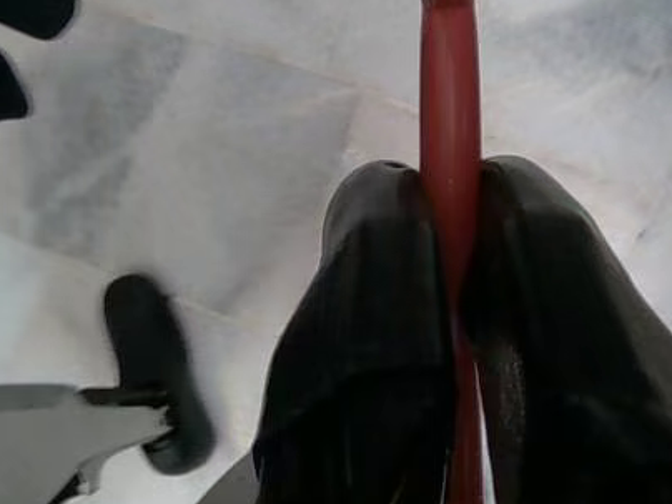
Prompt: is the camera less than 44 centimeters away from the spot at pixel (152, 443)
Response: no

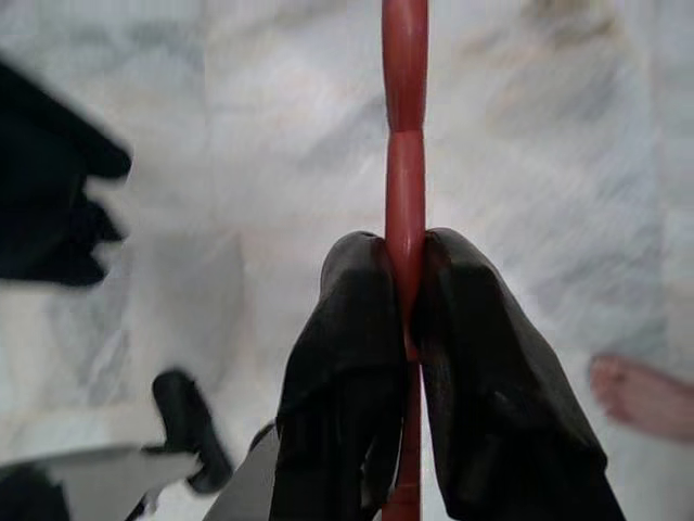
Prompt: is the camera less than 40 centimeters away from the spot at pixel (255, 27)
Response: no

